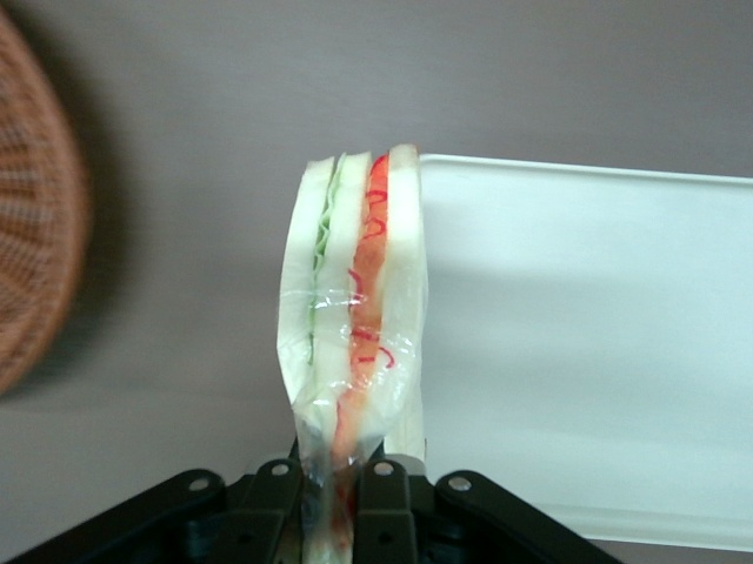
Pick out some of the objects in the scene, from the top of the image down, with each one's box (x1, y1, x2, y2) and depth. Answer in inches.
brown wicker basket: [0, 9, 88, 394]; 11.2 in
white tray: [421, 155, 753, 551]; 12.2 in

